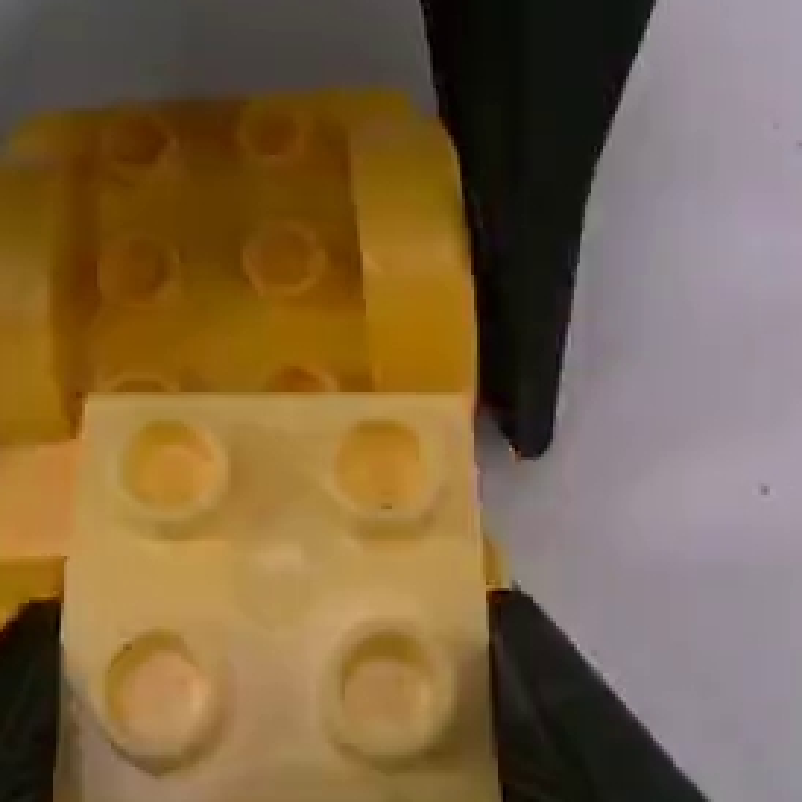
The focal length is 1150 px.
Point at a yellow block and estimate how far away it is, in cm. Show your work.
Position in the image: (279, 762)
Edges: (65, 661), (487, 661)
Span in the image = 487 - 65 = 422 px
Actual span ≈ 3.1 cm
Depth = focal length × actual span / span in the image = 1150 × 3.1 / 422 = 8.4 cm
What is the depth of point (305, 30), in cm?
16.7
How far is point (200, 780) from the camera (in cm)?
8.1
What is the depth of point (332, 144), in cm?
11.8
